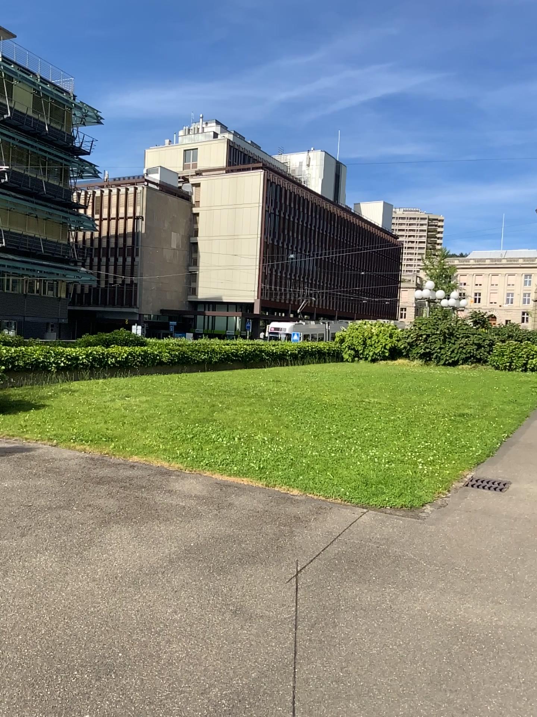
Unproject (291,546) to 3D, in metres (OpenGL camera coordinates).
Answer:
(0.16, -1.32, -4.02)

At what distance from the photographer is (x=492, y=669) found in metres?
2.66

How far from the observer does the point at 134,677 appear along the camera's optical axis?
250 cm

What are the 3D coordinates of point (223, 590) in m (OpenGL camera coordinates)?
(-0.24, -1.34, -3.33)

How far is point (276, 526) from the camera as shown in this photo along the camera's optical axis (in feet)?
14.5

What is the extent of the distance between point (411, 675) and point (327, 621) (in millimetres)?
547

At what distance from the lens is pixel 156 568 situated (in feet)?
11.8

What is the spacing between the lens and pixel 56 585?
10.8 ft

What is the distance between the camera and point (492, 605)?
129 inches

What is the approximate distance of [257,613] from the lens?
3.08 metres

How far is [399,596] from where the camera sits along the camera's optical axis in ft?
11.0

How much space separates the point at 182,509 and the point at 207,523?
1.28ft

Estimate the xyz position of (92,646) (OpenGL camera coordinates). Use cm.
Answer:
(-80, -135, -271)

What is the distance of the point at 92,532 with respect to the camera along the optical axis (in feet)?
13.6
